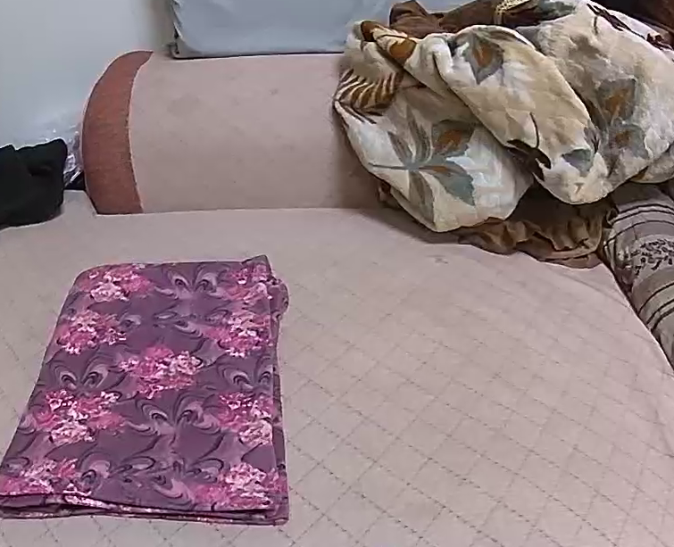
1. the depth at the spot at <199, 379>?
Roughly 0.454 m.
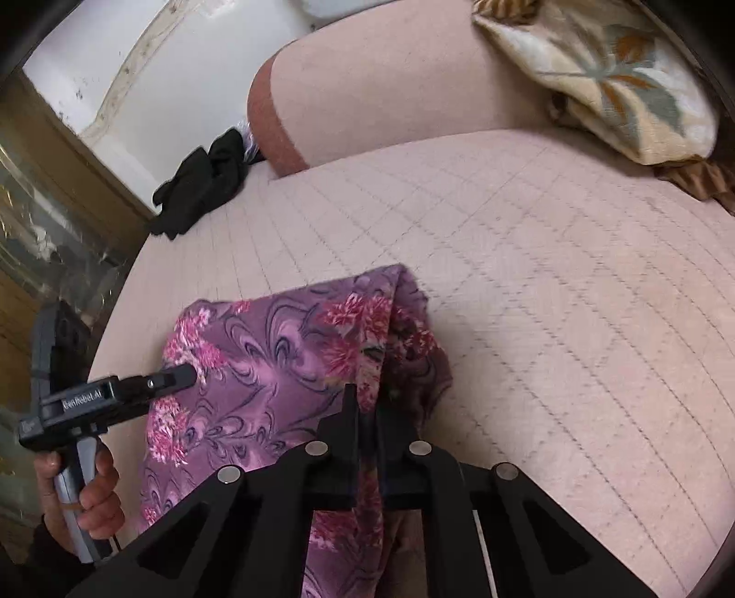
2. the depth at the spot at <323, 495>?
Roughly 0.063 m.
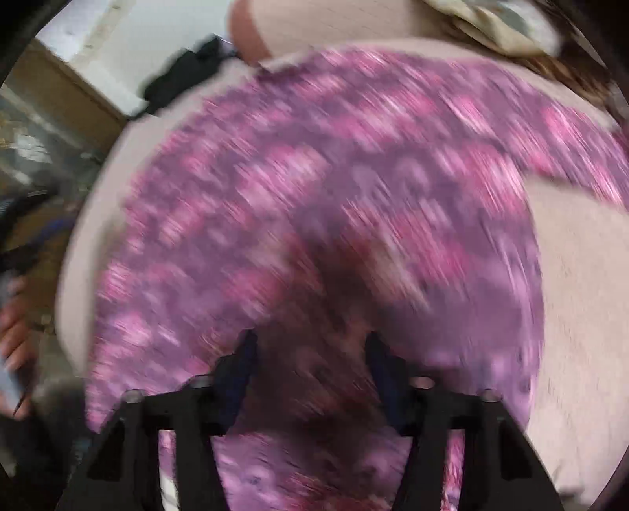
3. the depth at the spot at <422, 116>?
Roughly 0.163 m.
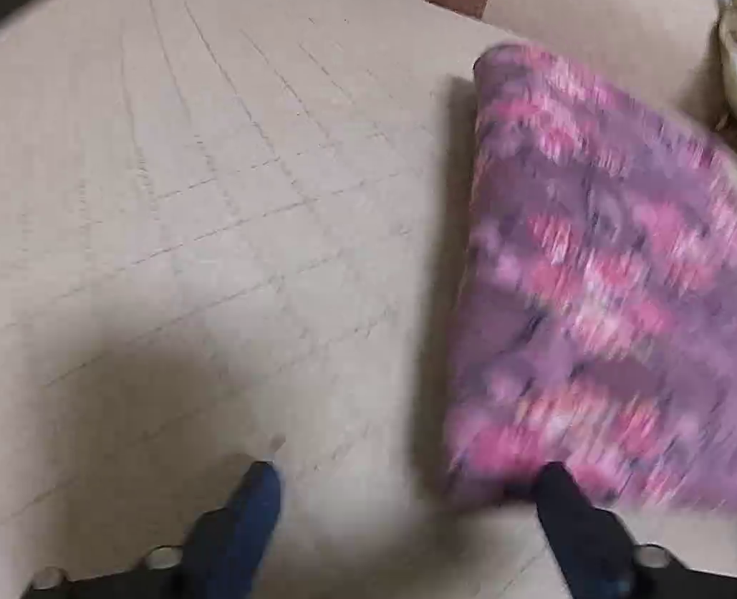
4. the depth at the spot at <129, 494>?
Roughly 0.123 m.
